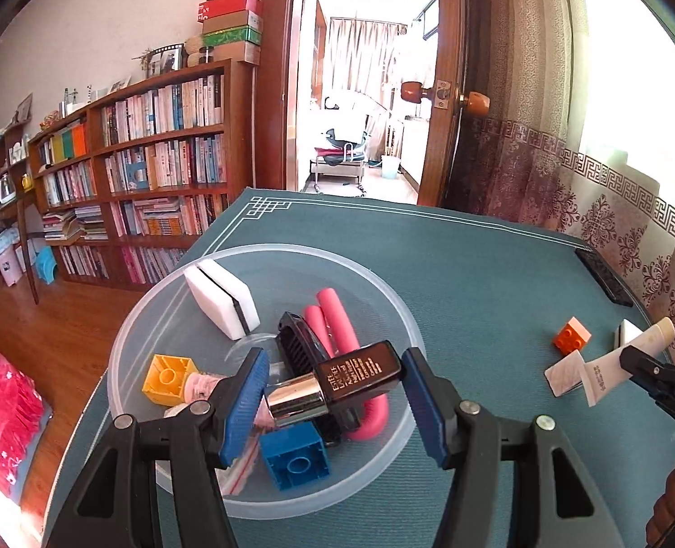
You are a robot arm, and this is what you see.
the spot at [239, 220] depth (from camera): 39 centimeters
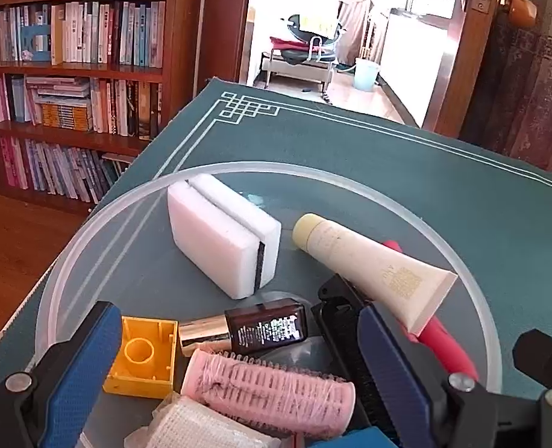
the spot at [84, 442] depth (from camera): 10 centimeters
